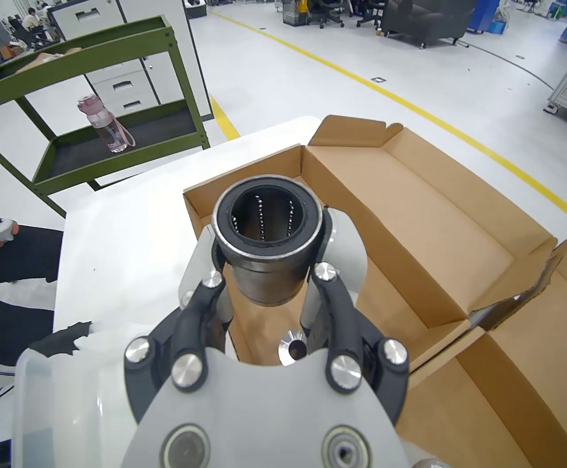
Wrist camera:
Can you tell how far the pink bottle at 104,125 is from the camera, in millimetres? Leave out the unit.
770

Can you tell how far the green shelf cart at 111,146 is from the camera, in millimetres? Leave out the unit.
822

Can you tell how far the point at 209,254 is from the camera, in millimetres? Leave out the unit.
101

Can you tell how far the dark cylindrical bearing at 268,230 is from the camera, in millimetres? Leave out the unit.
134

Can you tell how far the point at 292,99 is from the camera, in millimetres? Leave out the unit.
1714

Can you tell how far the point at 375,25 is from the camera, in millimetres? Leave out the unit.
2761

